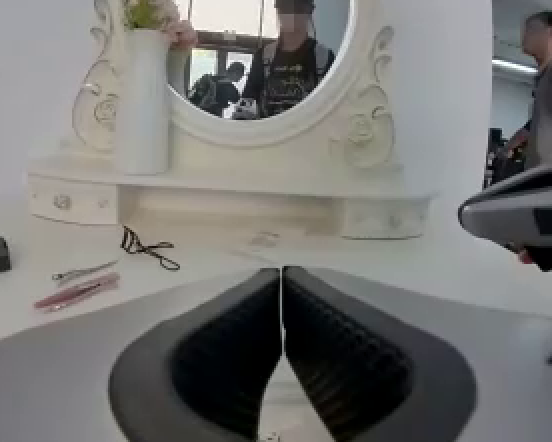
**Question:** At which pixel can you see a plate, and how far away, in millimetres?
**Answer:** I can't answer that: there isn't a plate in the photo.

**Question:** Which is nearer in depth, pixel (309, 183) or the curler?
**Answer:** the curler

